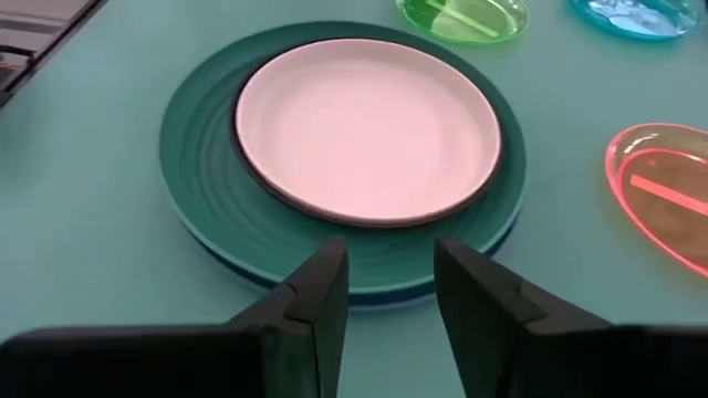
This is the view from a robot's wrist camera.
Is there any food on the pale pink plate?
No, the pale pink plate is empty.
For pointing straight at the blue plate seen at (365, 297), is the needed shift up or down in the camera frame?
Down.
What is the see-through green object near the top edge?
A translucent green plate or dish.
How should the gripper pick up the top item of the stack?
Grip the pale pink plate by its rim and lift it gently so the plates beneath stay put.
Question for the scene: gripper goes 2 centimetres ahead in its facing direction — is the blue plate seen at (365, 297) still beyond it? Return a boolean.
True
